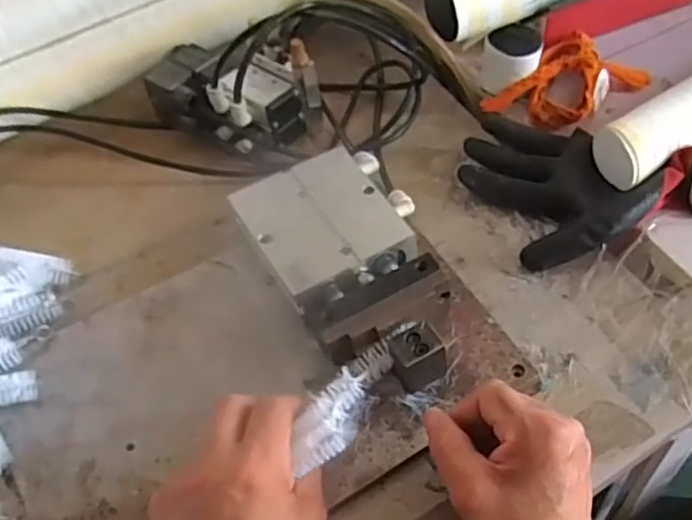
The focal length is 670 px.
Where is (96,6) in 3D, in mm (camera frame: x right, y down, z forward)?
(-191, -201, 634)

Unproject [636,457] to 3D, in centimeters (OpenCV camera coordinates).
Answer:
(18.7, 12.8, 39.3)

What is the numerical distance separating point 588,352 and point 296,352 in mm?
210

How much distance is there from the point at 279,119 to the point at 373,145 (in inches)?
3.12

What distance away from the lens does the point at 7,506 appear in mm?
456

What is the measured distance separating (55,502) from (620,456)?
0.35 metres

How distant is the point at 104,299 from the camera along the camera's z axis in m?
0.56

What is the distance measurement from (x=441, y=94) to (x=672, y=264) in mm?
285

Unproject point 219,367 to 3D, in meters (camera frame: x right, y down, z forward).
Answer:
(-0.081, 0.076, 0.485)

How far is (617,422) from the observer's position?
1.368 feet

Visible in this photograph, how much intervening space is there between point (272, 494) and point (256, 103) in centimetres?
33.2

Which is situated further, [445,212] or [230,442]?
[445,212]

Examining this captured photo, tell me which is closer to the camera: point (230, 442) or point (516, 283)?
point (230, 442)

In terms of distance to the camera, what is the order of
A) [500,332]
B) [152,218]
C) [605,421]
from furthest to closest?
[152,218], [500,332], [605,421]

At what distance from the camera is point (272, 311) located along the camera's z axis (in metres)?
0.51

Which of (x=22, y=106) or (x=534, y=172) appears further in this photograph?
(x=22, y=106)

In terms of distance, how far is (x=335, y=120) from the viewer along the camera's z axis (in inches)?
25.25

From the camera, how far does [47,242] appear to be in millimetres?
605

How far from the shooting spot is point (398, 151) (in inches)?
24.11

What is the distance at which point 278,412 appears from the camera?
39.3cm

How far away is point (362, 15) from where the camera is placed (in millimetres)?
582

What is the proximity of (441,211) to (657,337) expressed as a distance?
207 mm

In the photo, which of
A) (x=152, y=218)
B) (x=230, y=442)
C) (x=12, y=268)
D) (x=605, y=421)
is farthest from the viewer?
(x=152, y=218)
